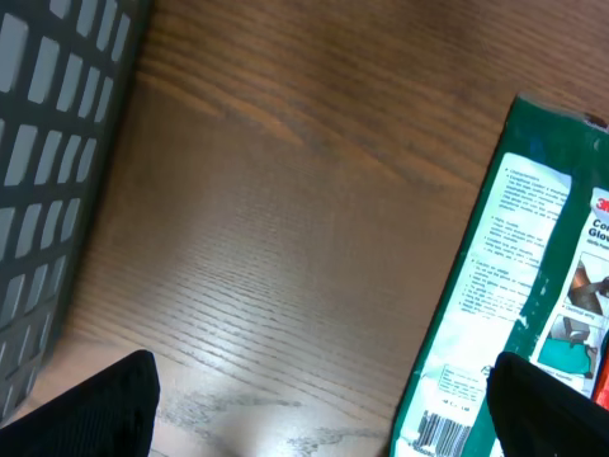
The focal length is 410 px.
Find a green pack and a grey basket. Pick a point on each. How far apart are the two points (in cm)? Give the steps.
Green pack: at (566, 220), depth ~ 29.0 cm
Grey basket: at (22, 62), depth ~ 15.2 cm
Gap across the image ~ 29.1 cm
Depth gap = 29.0 - 15.2 = 13.8 cm
Straight-line distance = sqrt(gap across the image**2 + depth gap**2) = sqrt(29.1**2 + 13.8**2) = 32.2 cm
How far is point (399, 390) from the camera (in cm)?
31.1
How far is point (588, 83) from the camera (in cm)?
29.5
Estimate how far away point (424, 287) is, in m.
0.304
